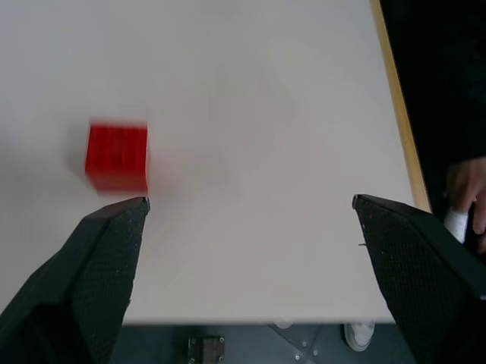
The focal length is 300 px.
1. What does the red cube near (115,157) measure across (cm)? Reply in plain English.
Measured across, the red cube near (115,157) comes to 3.4 cm.
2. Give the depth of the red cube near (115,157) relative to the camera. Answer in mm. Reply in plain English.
The camera sees the red cube near (115,157) at a depth of 173 mm.
